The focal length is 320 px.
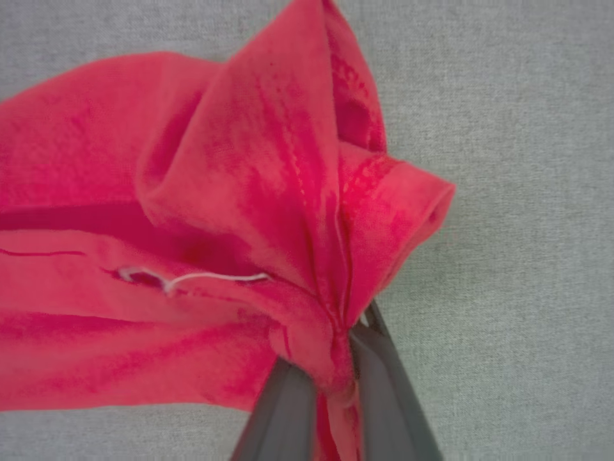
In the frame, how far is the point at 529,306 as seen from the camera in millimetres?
158

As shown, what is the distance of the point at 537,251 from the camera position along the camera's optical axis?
0.513 feet

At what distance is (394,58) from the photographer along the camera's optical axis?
14.8cm

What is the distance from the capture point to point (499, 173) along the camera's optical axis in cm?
14.9

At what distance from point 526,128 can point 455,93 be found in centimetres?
4.0

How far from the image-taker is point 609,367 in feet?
0.517

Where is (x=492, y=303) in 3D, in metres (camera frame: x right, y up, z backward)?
(0.098, -0.039, -0.159)

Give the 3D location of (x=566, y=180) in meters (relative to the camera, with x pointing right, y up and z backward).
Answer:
(0.134, 0.026, -0.150)

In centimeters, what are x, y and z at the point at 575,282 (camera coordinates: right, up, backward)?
(14.4, -2.8, -15.6)

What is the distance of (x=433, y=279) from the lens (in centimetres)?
15.8

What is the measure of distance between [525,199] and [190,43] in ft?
0.586

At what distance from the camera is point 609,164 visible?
149mm

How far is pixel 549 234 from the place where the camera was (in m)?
0.155

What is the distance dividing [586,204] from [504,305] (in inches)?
2.72

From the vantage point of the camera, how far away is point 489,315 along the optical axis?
0.160 metres

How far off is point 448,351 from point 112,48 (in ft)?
0.728

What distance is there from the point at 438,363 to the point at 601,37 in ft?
0.632

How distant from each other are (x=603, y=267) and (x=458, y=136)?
0.109 meters
